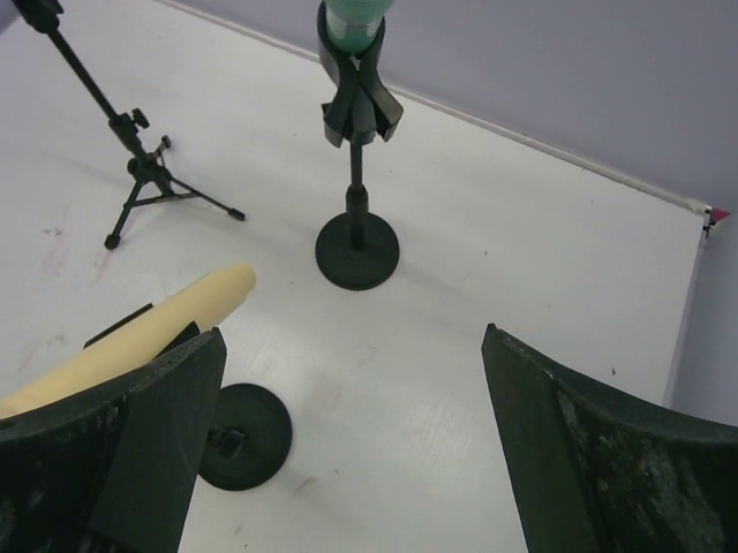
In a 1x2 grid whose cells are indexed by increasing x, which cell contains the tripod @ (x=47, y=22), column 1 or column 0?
column 0
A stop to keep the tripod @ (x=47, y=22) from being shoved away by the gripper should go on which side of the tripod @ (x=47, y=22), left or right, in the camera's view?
left
